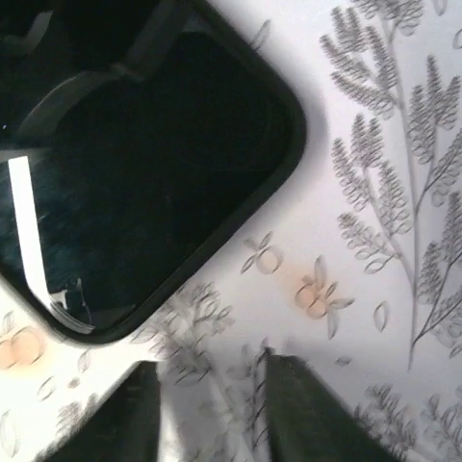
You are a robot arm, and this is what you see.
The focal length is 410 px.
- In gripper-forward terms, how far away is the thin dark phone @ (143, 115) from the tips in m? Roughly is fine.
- 0.03m
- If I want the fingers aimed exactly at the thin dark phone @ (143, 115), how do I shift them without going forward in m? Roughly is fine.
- 0.02m to the left, 0.05m up
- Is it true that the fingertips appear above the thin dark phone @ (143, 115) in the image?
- no
